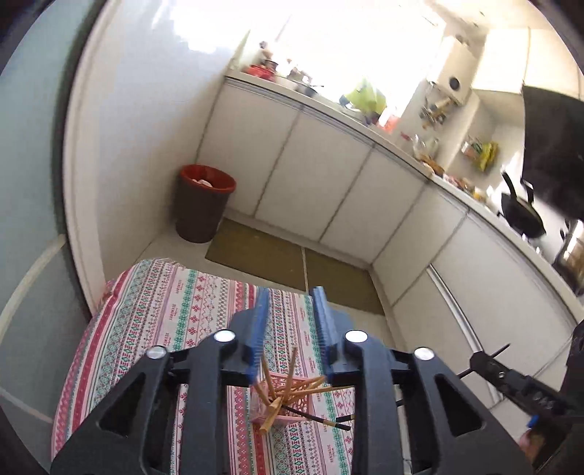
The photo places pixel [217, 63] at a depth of 661 mm.
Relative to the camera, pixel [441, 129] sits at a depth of 1368 mm.
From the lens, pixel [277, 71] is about 1257 mm away.
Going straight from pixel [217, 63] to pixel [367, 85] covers 883 mm.
